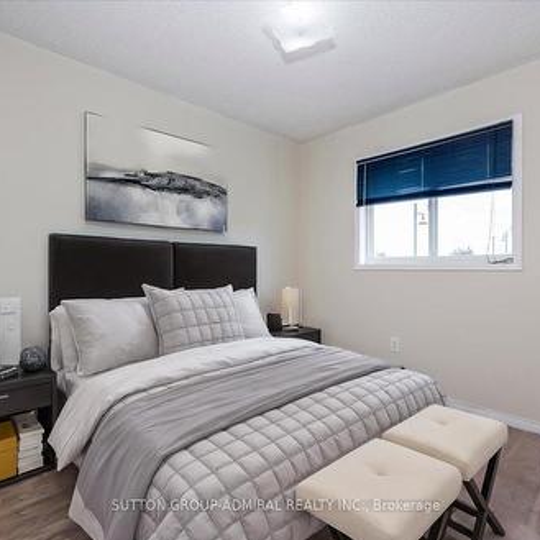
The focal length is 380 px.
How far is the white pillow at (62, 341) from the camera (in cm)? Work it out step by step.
Opposite edges: (62, 306), (65, 372)
Physical size ~ 38.3 cm
Size in pixels = sqrt((65 - 62)**2 + (372 - 306)**2) = 66 px
Distance from the camera = focal length * physical size / size in pixels = 380 * 38.3 / 66 = 220.5 cm
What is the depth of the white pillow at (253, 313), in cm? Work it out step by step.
Opposite edges: (241, 289), (258, 337)
Physical size ~ 37.3 cm
Size in pixels = sqrt((258 - 241)**2 + (337 - 289)**2) = 51 px
Distance from the camera = focal length * physical size / size in pixels = 380 * 37.3 / 51 = 277.9 cm
